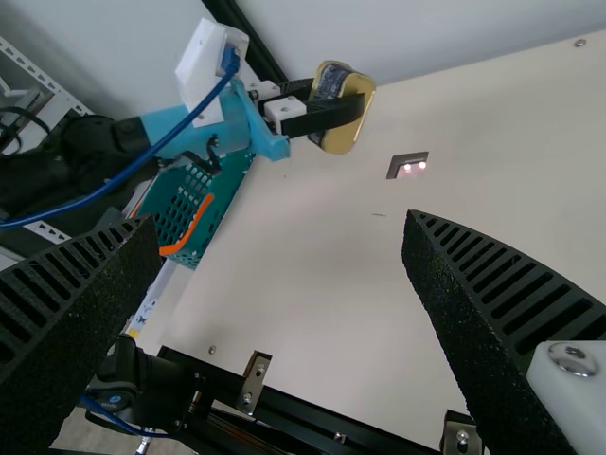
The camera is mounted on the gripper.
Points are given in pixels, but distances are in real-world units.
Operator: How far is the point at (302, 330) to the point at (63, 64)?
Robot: Roughly 123.2 cm
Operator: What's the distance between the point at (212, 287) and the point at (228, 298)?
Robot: Roughly 5.7 cm
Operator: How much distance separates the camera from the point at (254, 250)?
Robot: Roughly 68.5 cm
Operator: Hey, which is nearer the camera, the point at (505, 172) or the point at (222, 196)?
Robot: The point at (505, 172)
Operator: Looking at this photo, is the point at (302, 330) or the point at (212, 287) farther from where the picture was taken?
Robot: The point at (212, 287)
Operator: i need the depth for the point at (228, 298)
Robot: Roughly 65.3 cm
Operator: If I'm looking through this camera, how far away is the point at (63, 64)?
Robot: Roughly 120.1 cm
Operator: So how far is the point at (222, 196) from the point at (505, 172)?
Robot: Roughly 54.0 cm
